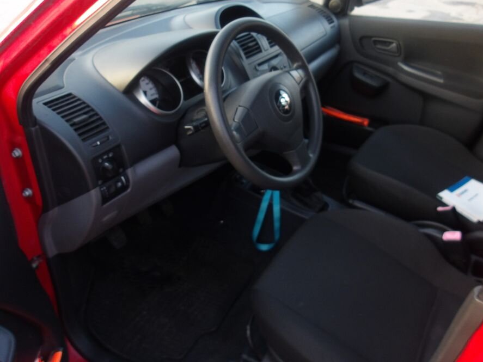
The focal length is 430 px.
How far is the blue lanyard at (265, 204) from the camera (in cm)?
126.5
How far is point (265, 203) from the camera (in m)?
1.250
